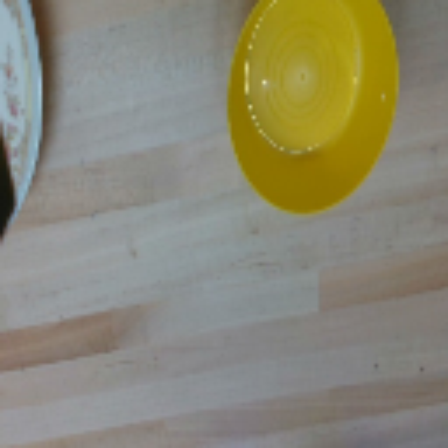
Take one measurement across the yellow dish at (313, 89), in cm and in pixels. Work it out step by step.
True size ~ 12.2 cm
Edges: (229, 106), (393, 106)
Size in the image = 393 - 229 = 164 px
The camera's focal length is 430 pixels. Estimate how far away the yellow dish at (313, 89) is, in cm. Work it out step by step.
Depth = focal length * true size / size in the image = 430 * 12.2 / 164 = 32.0 cm
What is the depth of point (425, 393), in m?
0.429
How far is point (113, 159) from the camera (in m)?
0.361
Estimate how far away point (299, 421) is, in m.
0.440
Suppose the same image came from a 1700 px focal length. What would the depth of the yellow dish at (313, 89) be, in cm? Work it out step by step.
Depth = focal length * true size / size in the image = 1700 * 12.2 / 164 = 126.5 cm
